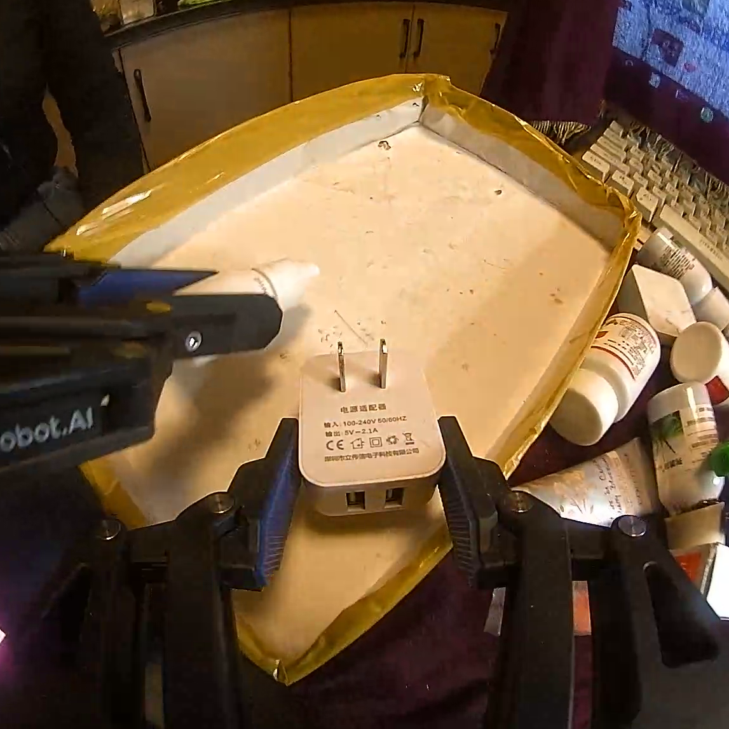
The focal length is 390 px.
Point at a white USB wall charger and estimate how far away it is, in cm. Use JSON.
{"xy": [369, 442], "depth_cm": 10.3}
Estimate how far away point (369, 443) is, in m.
0.103
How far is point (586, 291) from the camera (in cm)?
19.6
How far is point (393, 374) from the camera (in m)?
0.120
